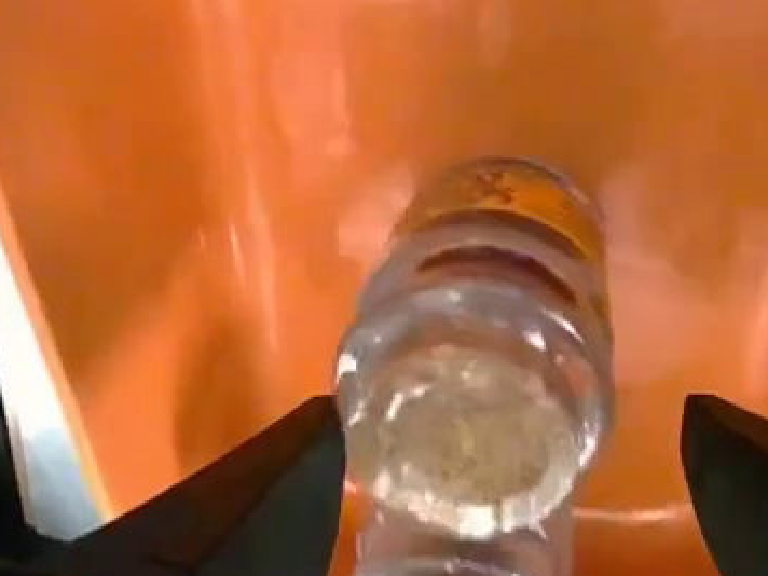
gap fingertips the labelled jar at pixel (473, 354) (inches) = 0.9
